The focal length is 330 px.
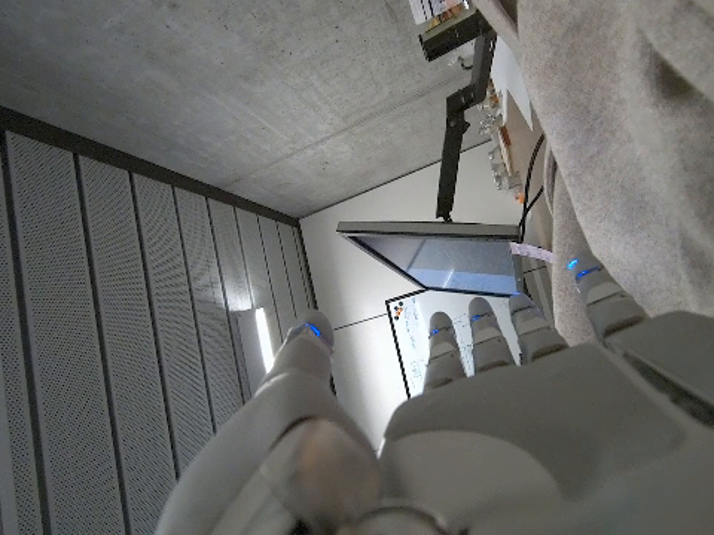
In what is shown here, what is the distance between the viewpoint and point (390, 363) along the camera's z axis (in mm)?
2341

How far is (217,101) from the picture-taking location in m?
1.50

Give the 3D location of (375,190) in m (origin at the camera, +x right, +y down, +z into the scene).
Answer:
(0.160, -0.533, 2.547)

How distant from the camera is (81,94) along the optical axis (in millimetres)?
1347

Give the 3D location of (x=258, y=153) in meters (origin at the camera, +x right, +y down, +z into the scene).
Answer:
(-0.509, -0.554, 1.890)

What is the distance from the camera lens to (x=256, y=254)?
2239 mm

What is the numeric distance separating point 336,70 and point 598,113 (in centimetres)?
143.7

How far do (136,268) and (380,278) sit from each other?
1417mm

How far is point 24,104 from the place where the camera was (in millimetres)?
1349

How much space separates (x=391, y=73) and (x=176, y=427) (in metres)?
1.68

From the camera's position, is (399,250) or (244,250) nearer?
(399,250)

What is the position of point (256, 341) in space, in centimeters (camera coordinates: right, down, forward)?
(-53.0, 37.3, 188.3)

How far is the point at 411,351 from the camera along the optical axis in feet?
6.83

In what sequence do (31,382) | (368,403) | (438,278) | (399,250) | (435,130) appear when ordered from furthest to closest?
1. (368,403)
2. (435,130)
3. (31,382)
4. (438,278)
5. (399,250)

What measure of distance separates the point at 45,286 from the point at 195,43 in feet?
2.93

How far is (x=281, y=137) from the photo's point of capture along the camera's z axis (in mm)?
1795

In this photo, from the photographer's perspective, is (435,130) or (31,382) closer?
(31,382)

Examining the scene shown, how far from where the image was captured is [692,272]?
139 millimetres

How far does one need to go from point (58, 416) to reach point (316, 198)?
175.6cm

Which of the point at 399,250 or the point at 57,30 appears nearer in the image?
the point at 399,250

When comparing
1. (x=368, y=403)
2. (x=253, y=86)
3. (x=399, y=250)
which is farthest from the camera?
(x=368, y=403)

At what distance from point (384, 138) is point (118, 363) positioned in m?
1.60

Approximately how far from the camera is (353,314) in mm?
2504
